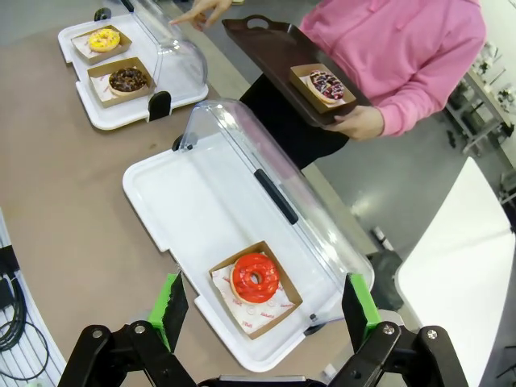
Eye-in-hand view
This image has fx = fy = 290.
Prompt: If I pad the canvas so the yellow donut at column 102, row 40 ends up centred, which side needs no padding, right or left?
Response: right

Prompt: In the horizontal range covered by the red-glazed donut at column 255, row 264 and the yellow donut at column 102, row 40, is the red-glazed donut at column 255, row 264 at the left or right end?
Response: right

Prompt: Rejecting the object shown higher in the frame, which of the yellow donut at column 102, row 40 or the red-glazed donut at column 255, row 264 would be chosen?
Response: the red-glazed donut

